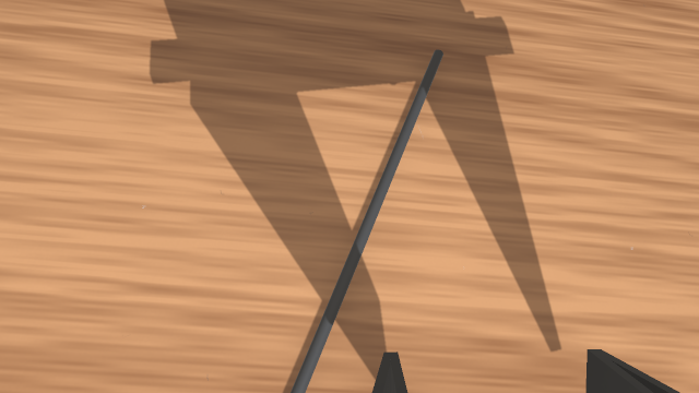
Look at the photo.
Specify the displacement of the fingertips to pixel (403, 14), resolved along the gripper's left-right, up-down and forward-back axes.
0.017 m to the left, 0.113 m up and 0.069 m forward in the hand's frame.
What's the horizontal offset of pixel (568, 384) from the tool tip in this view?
0.026 m to the right, roughly.
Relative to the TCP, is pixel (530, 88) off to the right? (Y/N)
Y
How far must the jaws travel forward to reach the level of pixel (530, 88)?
Roughly 0.059 m.
